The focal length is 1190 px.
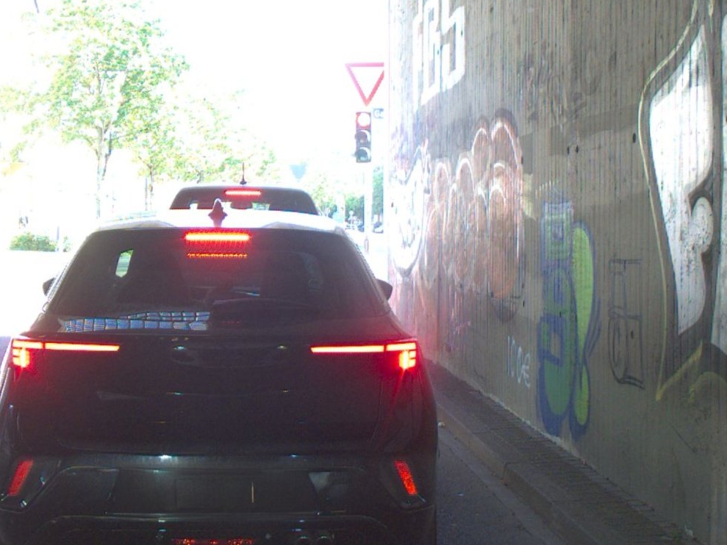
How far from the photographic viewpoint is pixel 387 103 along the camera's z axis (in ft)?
52.2

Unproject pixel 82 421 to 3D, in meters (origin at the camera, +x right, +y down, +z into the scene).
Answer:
(-1.02, 0.51, 4.26)

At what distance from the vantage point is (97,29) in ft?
175

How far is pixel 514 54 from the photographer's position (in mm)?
9130

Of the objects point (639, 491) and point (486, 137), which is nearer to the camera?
point (639, 491)

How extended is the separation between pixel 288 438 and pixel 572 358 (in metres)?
3.78

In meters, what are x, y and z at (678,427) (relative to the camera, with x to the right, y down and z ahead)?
(1.56, 0.74, 6.11)

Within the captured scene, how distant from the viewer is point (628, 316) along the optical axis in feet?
22.3

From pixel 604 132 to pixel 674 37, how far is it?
114 cm

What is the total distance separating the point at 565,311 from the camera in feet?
25.8

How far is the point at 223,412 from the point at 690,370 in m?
2.46

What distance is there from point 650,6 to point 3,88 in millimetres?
51703

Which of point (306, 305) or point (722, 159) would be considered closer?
point (306, 305)

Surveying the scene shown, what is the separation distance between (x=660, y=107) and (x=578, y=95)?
139 centimetres

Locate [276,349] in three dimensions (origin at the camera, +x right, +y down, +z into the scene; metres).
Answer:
(-0.31, 0.27, 4.28)

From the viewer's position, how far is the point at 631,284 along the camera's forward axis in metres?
6.65

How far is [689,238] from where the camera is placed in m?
5.77

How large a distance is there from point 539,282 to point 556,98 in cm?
128

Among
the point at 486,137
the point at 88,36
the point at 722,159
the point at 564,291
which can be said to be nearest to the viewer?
the point at 722,159

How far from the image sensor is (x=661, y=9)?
6134 millimetres

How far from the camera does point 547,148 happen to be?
8257 millimetres

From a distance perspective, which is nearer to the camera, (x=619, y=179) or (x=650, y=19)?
(x=650, y=19)

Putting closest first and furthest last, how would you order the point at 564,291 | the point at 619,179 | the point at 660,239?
the point at 660,239 → the point at 619,179 → the point at 564,291
